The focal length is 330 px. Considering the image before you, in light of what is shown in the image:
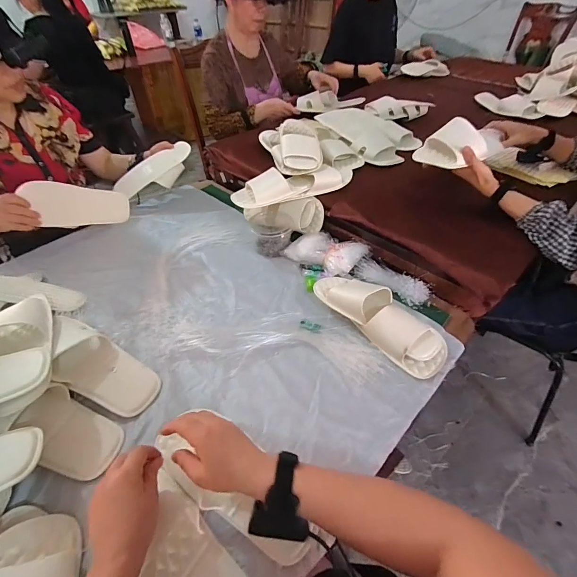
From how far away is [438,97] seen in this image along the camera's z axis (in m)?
1.397

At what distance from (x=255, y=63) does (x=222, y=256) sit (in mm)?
947

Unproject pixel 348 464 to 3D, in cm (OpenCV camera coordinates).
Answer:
(9.0, 26.6, 50.0)

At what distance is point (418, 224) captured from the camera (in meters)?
0.810

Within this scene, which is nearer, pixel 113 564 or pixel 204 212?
pixel 113 564

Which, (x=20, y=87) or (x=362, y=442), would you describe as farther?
(x=20, y=87)

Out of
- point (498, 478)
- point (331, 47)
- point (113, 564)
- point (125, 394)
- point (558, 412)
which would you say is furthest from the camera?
point (331, 47)

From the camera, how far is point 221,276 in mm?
805

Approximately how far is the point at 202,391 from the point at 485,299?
54.4cm

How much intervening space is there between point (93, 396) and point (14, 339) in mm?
186

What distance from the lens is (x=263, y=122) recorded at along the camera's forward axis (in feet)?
4.322

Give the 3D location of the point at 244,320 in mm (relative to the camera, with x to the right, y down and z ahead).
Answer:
(-93, 68, 706)

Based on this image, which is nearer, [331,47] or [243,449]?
[243,449]

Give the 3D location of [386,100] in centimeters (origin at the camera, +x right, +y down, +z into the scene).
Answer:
(35.8, -68.4, 120.7)

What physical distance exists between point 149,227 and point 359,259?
0.617 meters

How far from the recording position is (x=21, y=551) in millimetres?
414

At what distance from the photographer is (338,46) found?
185.6 cm

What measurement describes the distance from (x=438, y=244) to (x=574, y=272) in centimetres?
43.6

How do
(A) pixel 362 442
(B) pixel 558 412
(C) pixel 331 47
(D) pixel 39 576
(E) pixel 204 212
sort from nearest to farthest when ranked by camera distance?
1. (D) pixel 39 576
2. (A) pixel 362 442
3. (E) pixel 204 212
4. (B) pixel 558 412
5. (C) pixel 331 47

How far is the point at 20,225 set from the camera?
807 mm

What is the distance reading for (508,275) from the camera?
0.677 metres

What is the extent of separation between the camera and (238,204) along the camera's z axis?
0.818 meters

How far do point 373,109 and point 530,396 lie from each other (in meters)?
1.259
